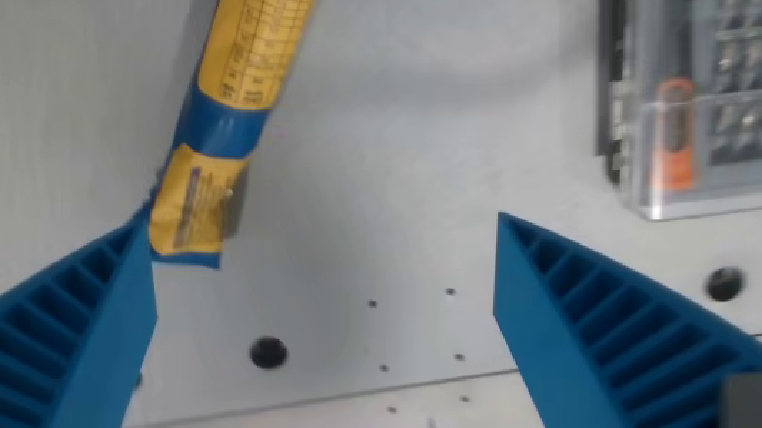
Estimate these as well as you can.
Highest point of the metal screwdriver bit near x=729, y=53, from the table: 0.7 inches
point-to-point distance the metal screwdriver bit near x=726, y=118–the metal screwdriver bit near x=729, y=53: 1.0 inches
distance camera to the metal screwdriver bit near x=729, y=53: 13.2 inches
